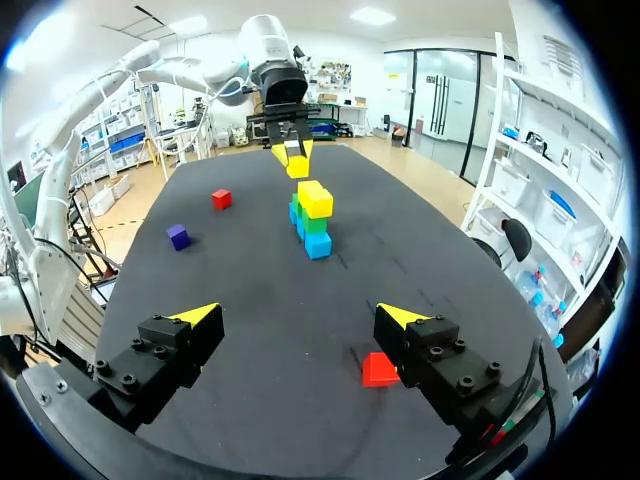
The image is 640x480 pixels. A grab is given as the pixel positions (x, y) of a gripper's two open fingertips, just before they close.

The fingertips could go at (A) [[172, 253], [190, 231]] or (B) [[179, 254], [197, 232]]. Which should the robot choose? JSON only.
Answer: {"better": "A", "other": "slips"}

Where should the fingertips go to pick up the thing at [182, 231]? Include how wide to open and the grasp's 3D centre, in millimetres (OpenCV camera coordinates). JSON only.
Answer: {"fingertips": [[161, 241], [200, 240]], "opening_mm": 87, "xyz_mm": [-222, 13, 322]}

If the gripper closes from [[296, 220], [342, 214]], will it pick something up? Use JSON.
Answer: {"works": true}

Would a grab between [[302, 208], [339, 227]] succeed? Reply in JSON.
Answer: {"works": false, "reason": "finger_hits_object"}

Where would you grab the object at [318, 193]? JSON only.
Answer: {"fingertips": [[292, 216], [335, 205]]}

